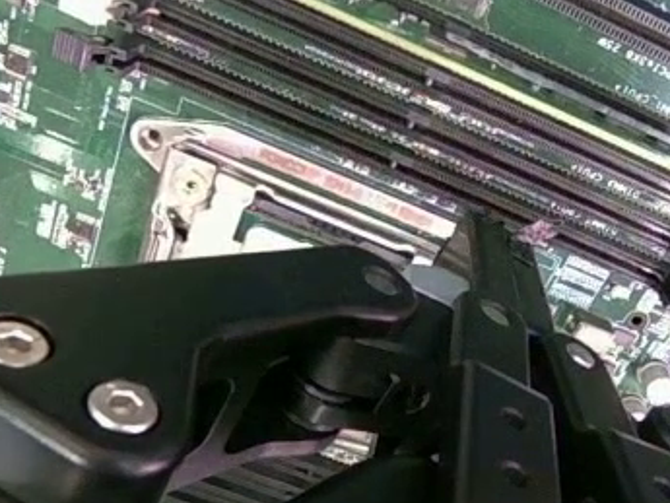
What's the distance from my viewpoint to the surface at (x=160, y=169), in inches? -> Around 7.4 in
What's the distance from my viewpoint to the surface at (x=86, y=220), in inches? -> Around 7.8 in
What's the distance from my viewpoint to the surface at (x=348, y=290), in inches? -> Around 4.2 in
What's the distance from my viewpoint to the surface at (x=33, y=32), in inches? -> Around 7.1 in
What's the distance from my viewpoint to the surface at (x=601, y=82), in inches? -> Around 6.5 in
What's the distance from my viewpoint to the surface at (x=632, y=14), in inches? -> Around 5.9 in
